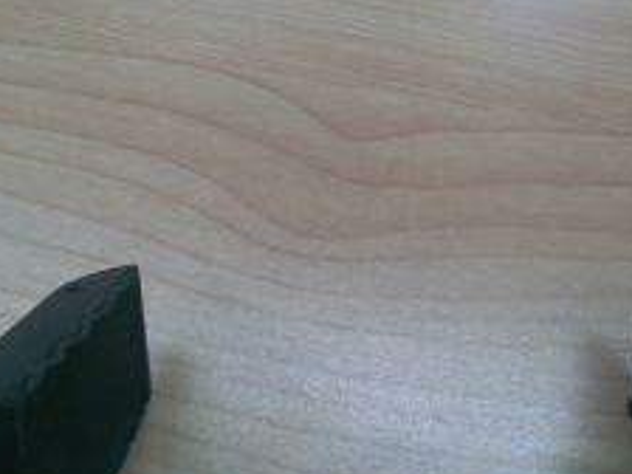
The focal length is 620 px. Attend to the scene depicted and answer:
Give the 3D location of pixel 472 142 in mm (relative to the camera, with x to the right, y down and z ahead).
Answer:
(32, -19, 126)

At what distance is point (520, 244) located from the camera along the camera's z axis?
0.11 metres

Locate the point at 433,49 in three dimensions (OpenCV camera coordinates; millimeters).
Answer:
(27, -43, 141)

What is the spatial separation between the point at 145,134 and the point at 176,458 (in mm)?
67

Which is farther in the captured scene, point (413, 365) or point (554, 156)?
point (554, 156)

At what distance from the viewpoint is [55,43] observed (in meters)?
0.14

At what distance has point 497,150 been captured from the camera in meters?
0.12

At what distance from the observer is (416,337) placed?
105 mm

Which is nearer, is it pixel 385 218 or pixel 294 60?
pixel 385 218

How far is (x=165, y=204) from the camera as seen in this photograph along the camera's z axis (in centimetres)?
12.1

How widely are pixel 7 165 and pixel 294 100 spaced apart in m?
0.06

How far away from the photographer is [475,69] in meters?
0.14

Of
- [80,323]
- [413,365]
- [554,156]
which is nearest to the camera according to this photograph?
[80,323]

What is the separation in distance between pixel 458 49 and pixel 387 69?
0.057 feet

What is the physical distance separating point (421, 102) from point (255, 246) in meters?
0.05

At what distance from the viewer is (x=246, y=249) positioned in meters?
0.12

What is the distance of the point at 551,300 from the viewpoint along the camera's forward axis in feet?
0.35

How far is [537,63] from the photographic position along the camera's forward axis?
0.450 ft

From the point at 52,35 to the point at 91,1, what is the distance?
14mm

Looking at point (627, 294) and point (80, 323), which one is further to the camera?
point (627, 294)

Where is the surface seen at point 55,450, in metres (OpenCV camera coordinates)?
(-0.028, 0.023, 0.065)

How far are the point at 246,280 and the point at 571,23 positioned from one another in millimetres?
98

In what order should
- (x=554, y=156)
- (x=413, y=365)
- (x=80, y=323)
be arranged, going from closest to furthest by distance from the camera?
(x=80, y=323)
(x=413, y=365)
(x=554, y=156)
